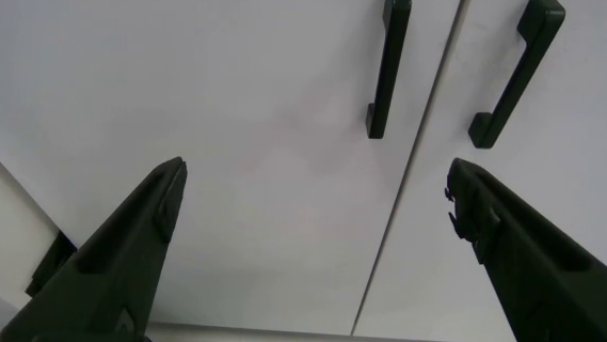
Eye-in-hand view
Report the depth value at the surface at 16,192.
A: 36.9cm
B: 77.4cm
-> A
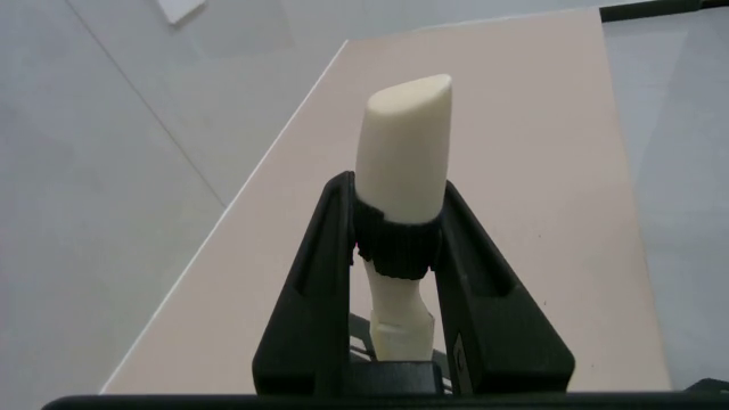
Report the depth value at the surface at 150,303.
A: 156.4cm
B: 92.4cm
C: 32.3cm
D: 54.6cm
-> D
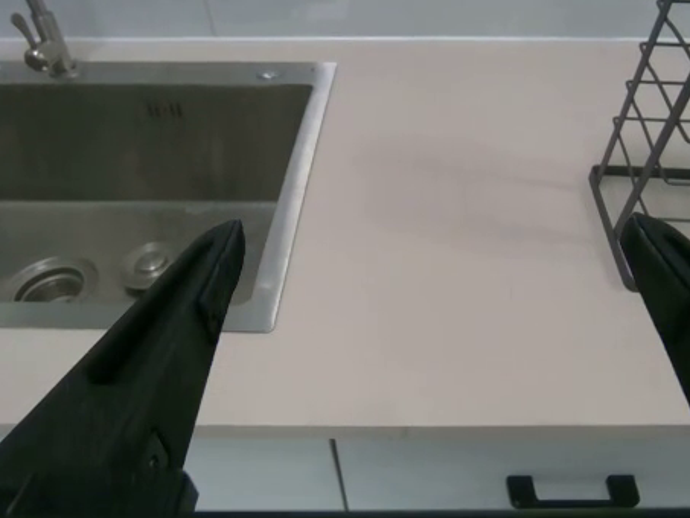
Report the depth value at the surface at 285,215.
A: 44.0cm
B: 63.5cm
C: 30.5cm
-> A
